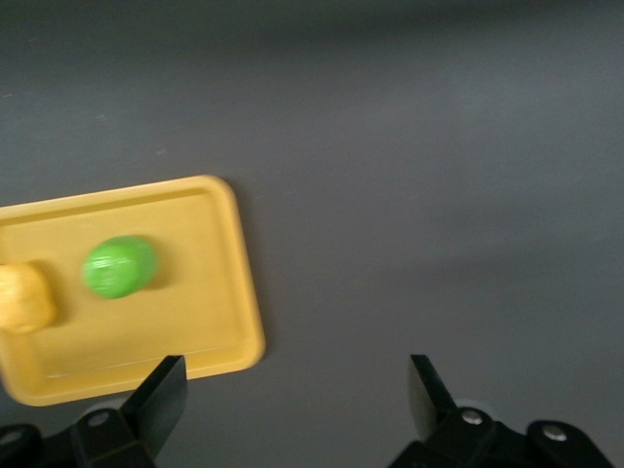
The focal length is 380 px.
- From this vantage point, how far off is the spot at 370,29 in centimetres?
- The spot at 370,29 lies at roughly 46.6 cm from the camera.
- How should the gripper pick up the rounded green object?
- Close the fingers gently around its opposite sides so it doesn't roll away, then lift it straight up.
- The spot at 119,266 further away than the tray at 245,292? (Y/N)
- N
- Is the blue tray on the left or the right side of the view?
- The tray is yellow, not blue, and it's on the left.
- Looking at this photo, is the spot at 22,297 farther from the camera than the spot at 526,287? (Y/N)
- N
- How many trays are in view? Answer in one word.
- One
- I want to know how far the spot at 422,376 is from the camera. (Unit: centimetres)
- The spot at 422,376 has a depth from the camera of 12.9 cm.
